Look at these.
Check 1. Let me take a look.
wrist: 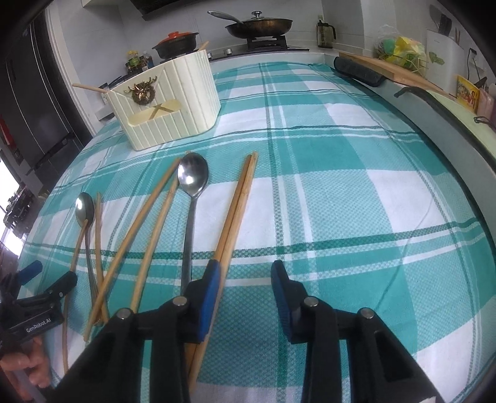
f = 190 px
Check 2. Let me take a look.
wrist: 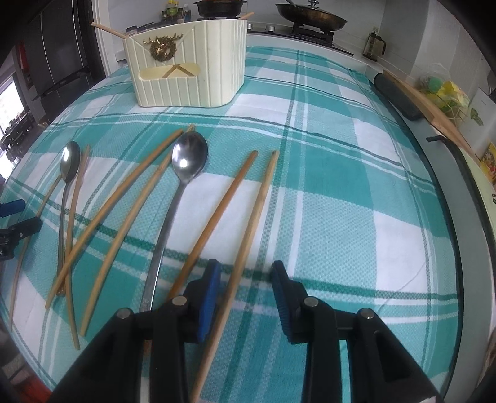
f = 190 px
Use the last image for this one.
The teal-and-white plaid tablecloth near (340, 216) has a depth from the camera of 14.8 cm.
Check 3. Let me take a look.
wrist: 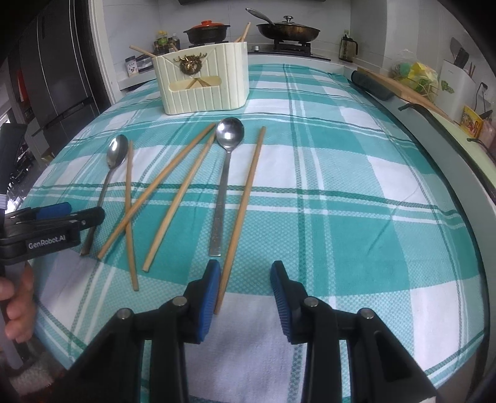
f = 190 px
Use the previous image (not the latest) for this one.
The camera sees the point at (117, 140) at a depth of 19.1 cm.
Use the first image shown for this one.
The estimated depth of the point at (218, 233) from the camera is 15.2 cm.
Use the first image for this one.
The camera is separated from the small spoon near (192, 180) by 18.1 cm.
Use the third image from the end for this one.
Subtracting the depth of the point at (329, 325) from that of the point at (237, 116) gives 22.0 cm.
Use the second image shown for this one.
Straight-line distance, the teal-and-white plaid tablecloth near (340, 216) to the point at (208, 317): 13.1 cm.
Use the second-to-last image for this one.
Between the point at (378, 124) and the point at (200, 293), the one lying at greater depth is the point at (378, 124).
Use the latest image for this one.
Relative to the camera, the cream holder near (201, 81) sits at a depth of 25.4 cm.
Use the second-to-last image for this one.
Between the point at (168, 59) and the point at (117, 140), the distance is 12.2 cm.
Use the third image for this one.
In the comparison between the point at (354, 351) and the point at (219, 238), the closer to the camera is the point at (354, 351).
